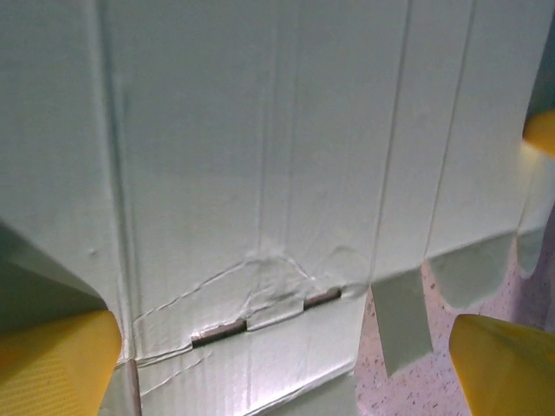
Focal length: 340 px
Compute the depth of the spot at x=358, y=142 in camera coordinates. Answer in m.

Depth: 0.127m.

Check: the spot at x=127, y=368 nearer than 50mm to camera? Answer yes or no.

no

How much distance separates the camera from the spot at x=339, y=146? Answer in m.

Estimated at 0.122m.

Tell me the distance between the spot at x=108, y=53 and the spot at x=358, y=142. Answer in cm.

The distance is about 8.6cm.

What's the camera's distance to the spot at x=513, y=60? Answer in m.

That's 0.168m.

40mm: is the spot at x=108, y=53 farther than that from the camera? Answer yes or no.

yes

